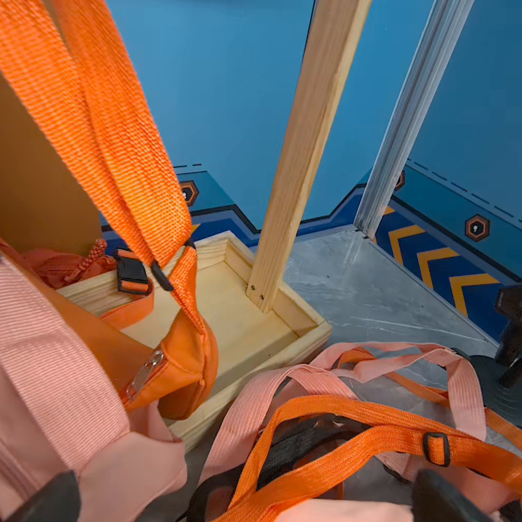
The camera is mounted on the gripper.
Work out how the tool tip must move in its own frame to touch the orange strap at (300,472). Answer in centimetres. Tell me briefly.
It's 4.7 cm right, 18.8 cm down and 14.8 cm forward.
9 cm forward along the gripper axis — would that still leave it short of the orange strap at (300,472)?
Yes.
